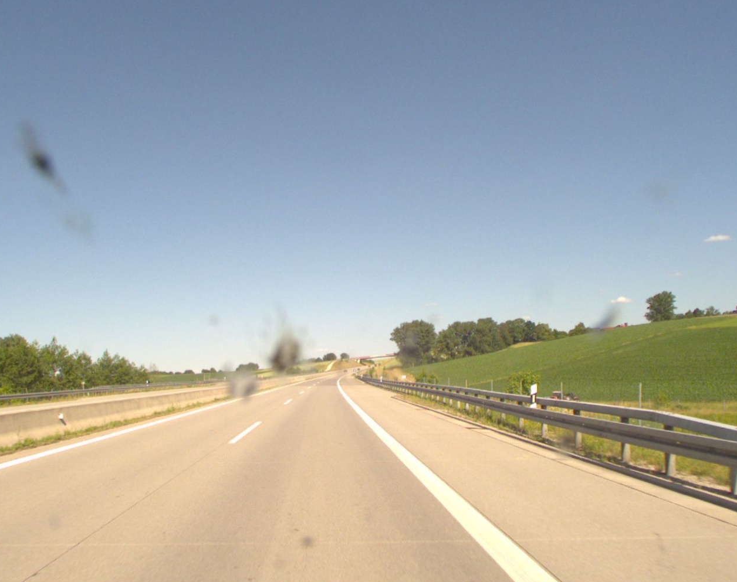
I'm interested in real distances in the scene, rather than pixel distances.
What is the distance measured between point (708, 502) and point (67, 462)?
981 centimetres

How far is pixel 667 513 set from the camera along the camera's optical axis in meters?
6.16

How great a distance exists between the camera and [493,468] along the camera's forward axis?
29.4ft

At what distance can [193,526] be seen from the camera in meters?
5.38

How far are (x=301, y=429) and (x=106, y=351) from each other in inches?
2393

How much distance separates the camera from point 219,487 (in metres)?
7.38

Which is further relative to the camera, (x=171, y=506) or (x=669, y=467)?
(x=669, y=467)

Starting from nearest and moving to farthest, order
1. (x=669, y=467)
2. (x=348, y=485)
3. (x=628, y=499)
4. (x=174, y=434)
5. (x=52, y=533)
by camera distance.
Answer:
(x=52, y=533) < (x=628, y=499) < (x=348, y=485) < (x=669, y=467) < (x=174, y=434)

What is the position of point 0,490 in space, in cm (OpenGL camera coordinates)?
(-504, -267, -704)

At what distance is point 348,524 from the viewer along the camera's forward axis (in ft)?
18.3

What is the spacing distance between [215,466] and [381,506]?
13.0ft

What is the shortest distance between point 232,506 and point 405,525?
7.02 feet

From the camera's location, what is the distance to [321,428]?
1596 centimetres

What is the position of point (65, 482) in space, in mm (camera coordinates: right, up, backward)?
(-4458, -2739, -7646)

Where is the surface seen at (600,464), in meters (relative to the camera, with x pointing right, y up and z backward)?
(3.81, -2.88, -9.57)

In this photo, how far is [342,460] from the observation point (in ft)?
32.4

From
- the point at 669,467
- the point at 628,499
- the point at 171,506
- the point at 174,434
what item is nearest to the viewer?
the point at 171,506

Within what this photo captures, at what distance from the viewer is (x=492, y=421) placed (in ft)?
54.0

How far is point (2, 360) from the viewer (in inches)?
1741

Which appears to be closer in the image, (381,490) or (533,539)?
(533,539)

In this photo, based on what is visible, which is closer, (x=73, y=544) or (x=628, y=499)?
(x=73, y=544)

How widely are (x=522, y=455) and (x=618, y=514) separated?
4325mm

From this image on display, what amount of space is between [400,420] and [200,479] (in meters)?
11.2
